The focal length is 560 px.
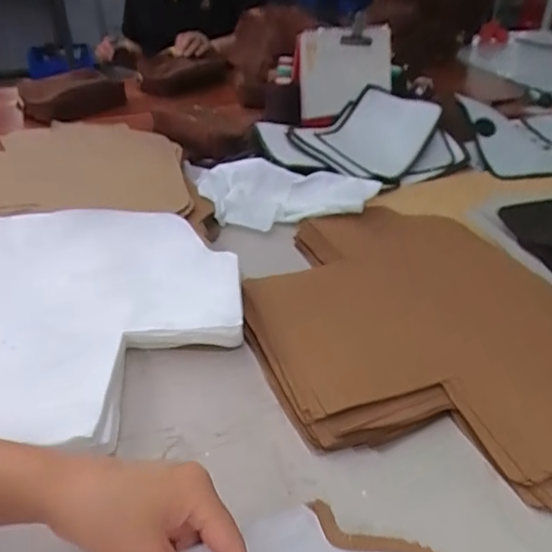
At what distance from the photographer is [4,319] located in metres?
0.537

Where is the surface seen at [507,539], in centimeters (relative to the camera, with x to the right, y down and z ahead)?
(16.1, 18.4, 39.1)

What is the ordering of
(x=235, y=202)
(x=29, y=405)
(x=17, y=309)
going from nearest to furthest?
(x=29, y=405), (x=17, y=309), (x=235, y=202)

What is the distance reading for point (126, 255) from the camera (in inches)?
23.20

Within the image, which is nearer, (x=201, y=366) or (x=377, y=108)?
(x=201, y=366)

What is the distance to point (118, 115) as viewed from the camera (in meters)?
1.112

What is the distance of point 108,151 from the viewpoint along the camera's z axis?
89.8 centimetres

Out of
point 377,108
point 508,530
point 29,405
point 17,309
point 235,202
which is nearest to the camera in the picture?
point 508,530

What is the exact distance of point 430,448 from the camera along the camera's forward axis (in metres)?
0.449

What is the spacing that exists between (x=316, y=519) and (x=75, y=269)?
14.19 inches

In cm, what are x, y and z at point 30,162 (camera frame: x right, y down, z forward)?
(-38.7, -17.9, 88.3)

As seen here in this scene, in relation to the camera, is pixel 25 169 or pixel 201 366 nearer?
pixel 201 366

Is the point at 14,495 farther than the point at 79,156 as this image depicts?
No

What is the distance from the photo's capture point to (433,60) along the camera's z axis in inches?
48.47

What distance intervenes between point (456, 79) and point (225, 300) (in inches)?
47.69

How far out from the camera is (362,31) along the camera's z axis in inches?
35.07

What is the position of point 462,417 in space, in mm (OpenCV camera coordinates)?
(159, 121, 477)

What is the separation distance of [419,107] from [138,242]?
623 millimetres

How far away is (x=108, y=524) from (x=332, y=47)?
766mm

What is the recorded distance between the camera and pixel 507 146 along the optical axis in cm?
98.6

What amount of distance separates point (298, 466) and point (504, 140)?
30.29 inches

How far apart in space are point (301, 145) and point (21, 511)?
0.606 meters

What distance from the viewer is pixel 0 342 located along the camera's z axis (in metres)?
0.504
